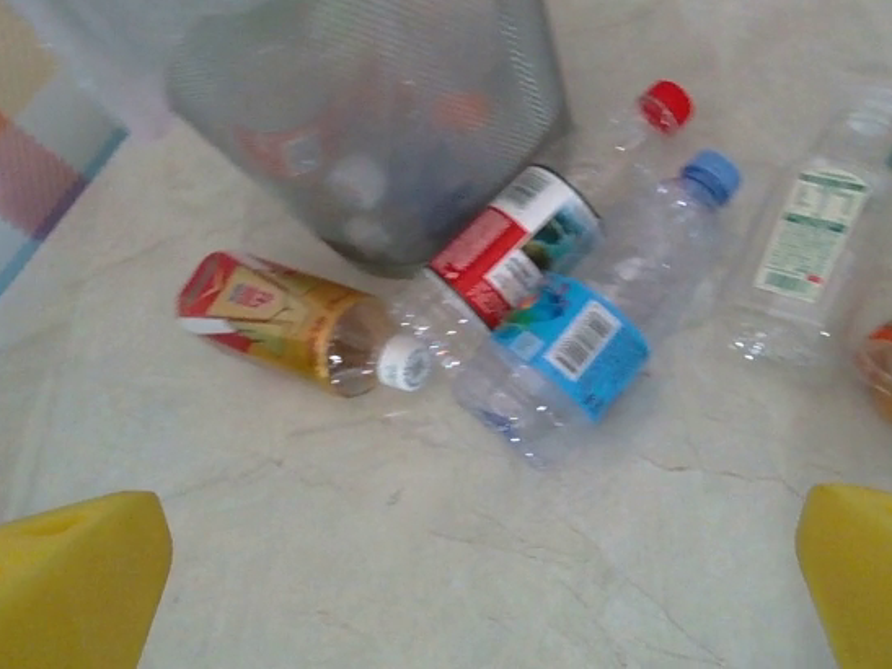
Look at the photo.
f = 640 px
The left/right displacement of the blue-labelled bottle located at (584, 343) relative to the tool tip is 5.2 centimetres to the right.
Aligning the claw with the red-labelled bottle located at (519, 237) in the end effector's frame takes 2.5 centimetres to the right and 6.5 centimetres down.
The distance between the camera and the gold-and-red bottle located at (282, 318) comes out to 38.4 centimetres.
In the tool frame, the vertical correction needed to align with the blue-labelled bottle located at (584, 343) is 9.0 centimetres down.
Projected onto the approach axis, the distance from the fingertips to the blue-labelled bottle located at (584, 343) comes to 19.3 centimetres.
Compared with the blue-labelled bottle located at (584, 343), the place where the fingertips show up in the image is lower.
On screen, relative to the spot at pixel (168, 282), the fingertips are lower.
